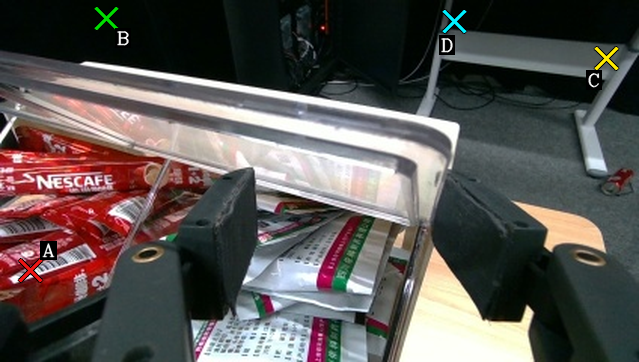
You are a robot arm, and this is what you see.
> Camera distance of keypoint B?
About 3.6 ft.
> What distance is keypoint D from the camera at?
I'd estimate 5.5 ft.
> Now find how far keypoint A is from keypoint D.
Roughly 6.4 ft.
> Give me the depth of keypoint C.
Close to 4.7 ft.
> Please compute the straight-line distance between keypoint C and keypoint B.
Roughly 6.5 ft.
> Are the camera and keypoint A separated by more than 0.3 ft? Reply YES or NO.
YES.
